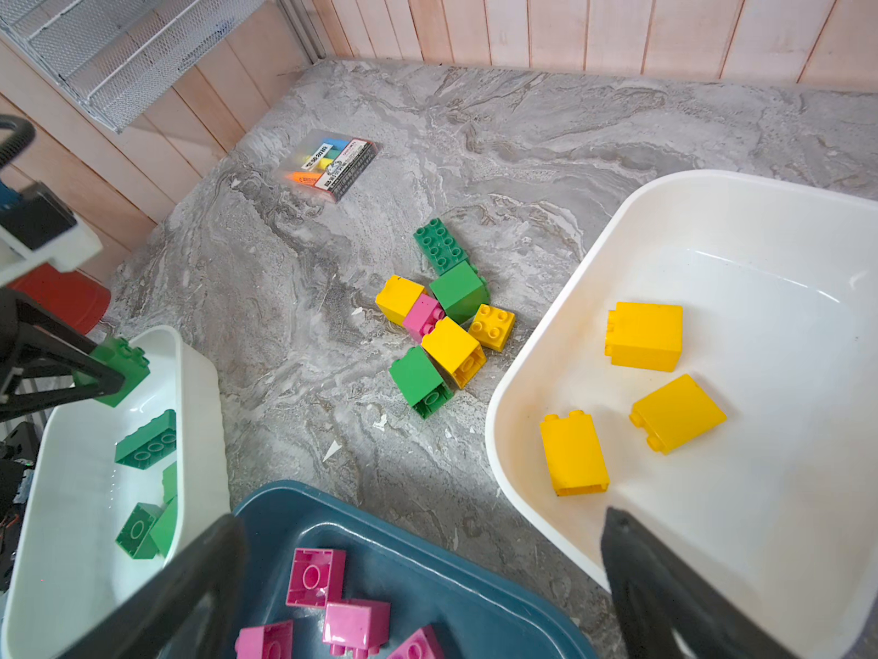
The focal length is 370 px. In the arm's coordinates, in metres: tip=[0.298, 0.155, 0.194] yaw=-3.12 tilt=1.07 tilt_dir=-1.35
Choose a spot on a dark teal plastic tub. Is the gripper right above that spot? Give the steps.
Dark teal plastic tub: pixel (490, 621)
Where the gripper would land: (510, 556)
Offset right in the picture: about -0.016 m
Offset up in the picture: about -0.032 m
Picture right, in the arm's axes = (cos(yaw), sin(yaw)) = (cos(-3.12), sin(-3.12)) = (-1.000, -0.022)
Picture up, in the arm's axes = (-sin(yaw), cos(yaw)) = (0.022, -1.000)
Move = offset right * picture right + offset up * picture up = -0.016 * (-1.000, -0.022) + (-0.032) * (0.022, -1.000) = (0.015, 0.032) m
Target = tip + move = (0.298, 0.155) + (0.015, 0.032) = (0.313, 0.187) m
Distance to move = sqrt(0.015^2 + 0.032^2) = 0.035 m
Lined up (within 0.02 m)? 0.035 >= 0.02, so no
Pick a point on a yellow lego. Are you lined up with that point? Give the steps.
Yellow lego: pixel (677, 413)
Where the gripper would land: (510, 556)
Offset right in the picture: about 0.116 m
Offset up in the picture: about 0.069 m
Picture right, in the arm's axes = (cos(yaw), sin(yaw)) = (cos(-3.12), sin(-3.12)) = (-1.000, -0.022)
Picture up, in the arm's axes = (-sin(yaw), cos(yaw)) = (0.022, -1.000)
Move = offset right * picture right + offset up * picture up = 0.116 * (-1.000, -0.022) + 0.069 * (0.022, -1.000) = (-0.114, -0.072) m
Target = tip + move = (0.298, 0.155) + (-0.114, -0.072) = (0.184, 0.083) m
Distance to move = sqrt((-0.114)^2 + (-0.072)^2) = 0.135 m
Lined up (within 0.02 m)? 0.135 >= 0.02, so no
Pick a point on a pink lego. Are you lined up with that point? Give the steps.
Pink lego: pixel (355, 619)
Where the gripper would land: (510, 556)
Offset right in the picture: about -0.092 m
Offset up in the picture: about -0.030 m
Picture right, in the arm's axes = (cos(yaw), sin(yaw)) = (cos(-3.12), sin(-3.12)) = (-1.000, -0.022)
Picture up, in the arm's axes = (-sin(yaw), cos(yaw)) = (0.022, -1.000)
Move = offset right * picture right + offset up * picture up = -0.092 * (-1.000, -0.022) + (-0.030) * (0.022, -1.000) = (0.091, 0.032) m
Target = tip + move = (0.298, 0.155) + (0.091, 0.032) = (0.389, 0.187) m
Distance to move = sqrt(0.091^2 + 0.032^2) = 0.096 m
Lined up (within 0.02 m)? 0.096 >= 0.02, so no
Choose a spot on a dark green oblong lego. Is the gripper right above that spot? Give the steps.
Dark green oblong lego: pixel (435, 241)
Where the gripper would land: (510, 556)
Offset right in the picture: about -0.036 m
Offset up in the picture: about 0.253 m
Picture right, in the arm's axes = (cos(yaw), sin(yaw)) = (cos(-3.12), sin(-3.12)) = (-1.000, -0.022)
Picture up, in the arm's axes = (-sin(yaw), cos(yaw)) = (0.022, -1.000)
Move = offset right * picture right + offset up * picture up = -0.036 * (-1.000, -0.022) + 0.253 * (0.022, -1.000) = (0.042, -0.252) m
Target = tip + move = (0.298, 0.155) + (0.042, -0.252) = (0.340, -0.097) m
Distance to move = sqrt(0.042^2 + (-0.252)^2) = 0.255 m
Lined up (within 0.02 m)? 0.255 >= 0.02, so no
